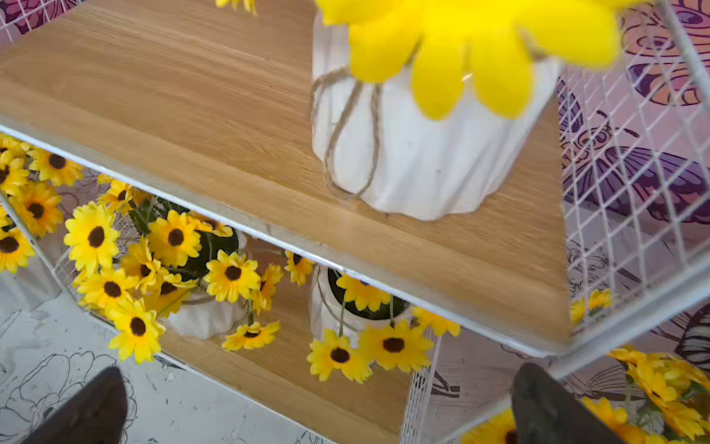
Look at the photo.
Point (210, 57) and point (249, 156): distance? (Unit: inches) It comes to 3.0 inches.
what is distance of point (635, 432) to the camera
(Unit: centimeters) Close to 25.6 centimeters.
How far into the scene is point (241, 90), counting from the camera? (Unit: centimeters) I'd say 19.6 centimeters.
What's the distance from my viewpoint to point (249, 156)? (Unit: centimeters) Looks like 17.2 centimeters.
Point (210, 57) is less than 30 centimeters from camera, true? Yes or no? Yes
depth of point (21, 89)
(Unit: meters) Close to 0.175 meters.
